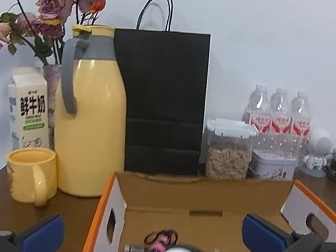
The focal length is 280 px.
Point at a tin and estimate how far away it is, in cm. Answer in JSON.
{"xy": [272, 164], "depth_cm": 61.5}
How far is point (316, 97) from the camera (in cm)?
70.0
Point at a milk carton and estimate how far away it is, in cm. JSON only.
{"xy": [27, 111], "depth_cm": 54.4}
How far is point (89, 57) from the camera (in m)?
0.46
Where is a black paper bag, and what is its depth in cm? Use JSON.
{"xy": [162, 102], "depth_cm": 60.7}
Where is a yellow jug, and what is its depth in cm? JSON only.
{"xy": [90, 128], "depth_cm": 47.6}
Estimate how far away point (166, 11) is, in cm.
64.8
